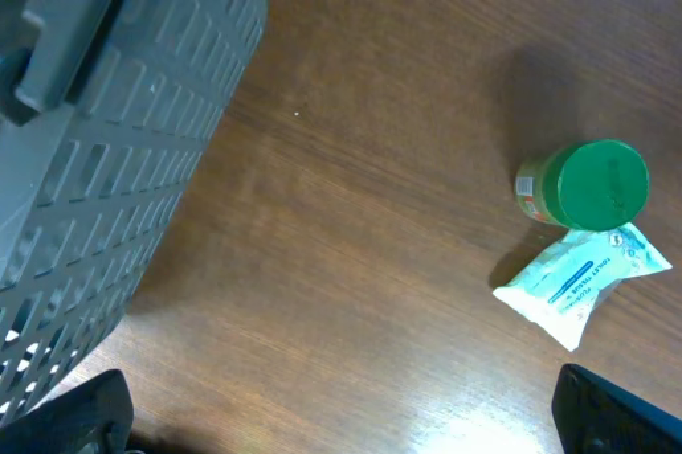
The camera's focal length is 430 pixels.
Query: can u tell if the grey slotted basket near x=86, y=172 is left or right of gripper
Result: Left
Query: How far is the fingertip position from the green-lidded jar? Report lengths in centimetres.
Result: 27.7 centimetres
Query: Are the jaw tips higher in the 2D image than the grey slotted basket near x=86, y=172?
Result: No
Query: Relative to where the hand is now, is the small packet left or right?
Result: Right
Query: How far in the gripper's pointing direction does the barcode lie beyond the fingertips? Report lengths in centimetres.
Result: 27.4 centimetres
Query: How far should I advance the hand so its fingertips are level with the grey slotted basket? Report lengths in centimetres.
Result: 10.4 centimetres
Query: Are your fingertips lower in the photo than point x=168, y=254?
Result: Yes
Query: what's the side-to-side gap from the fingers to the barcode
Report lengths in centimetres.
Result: 14.9 centimetres right
